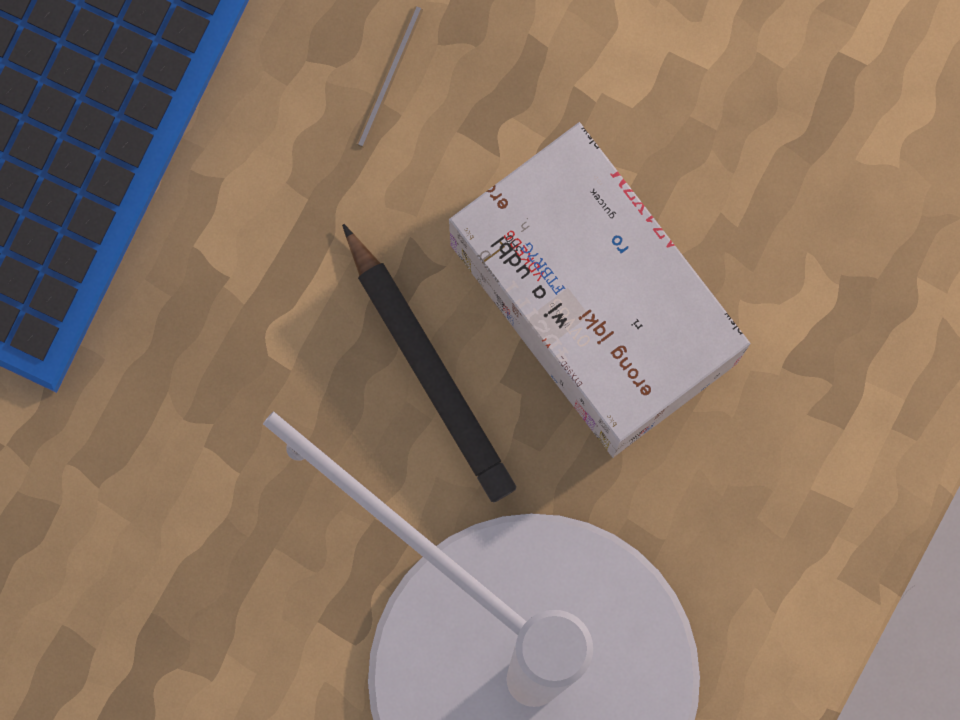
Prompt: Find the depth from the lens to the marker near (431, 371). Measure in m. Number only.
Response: 1.44

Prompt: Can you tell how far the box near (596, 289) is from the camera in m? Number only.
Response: 1.38

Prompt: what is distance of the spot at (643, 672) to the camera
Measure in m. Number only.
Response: 1.42

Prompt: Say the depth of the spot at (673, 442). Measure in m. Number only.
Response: 1.45

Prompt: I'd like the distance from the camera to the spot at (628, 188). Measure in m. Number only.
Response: 1.38

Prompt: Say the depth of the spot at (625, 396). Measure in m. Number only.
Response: 1.37

